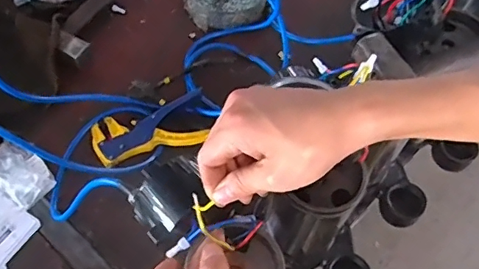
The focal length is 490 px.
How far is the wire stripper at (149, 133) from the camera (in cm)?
68.4
